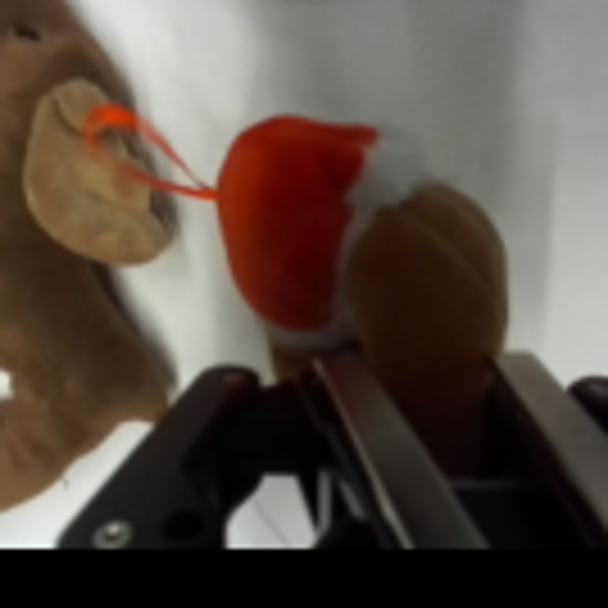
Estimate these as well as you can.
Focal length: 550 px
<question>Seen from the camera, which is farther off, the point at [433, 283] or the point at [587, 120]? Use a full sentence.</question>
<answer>Of the point at [433, 283] and the point at [587, 120], the one with the larger depth is the point at [587, 120].</answer>
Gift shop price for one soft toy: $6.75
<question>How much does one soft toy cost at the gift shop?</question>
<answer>$6.75</answer>
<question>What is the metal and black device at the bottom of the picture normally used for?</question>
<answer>It is used for gripping and picking up objects.</answer>
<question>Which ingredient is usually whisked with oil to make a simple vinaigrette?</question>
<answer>Vinegar</answer>
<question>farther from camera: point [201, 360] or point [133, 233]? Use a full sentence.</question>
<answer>In this photo, of point [201, 360] and point [133, 233], the more distant one is point [201, 360].</answer>
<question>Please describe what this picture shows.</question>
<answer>A slightly blurry close view shows two brown soft toys on a whitish surface, one with a red and white part and a thin red loop, with a black and silver gripper in front.</answer>
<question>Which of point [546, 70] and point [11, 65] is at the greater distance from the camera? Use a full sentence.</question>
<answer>Of the pair point [546, 70] and point [11, 65], the one farther out is point [546, 70].</answer>
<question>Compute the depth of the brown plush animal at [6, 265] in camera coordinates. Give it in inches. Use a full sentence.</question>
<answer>Seen from the camera, the brown plush animal at [6, 265] lies at a depth of 7.3 inches.</answer>
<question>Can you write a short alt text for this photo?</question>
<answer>A gripper reaches toward a brown soft toy with a red and white part, next to another brown plush toy on a pale surface.</answer>
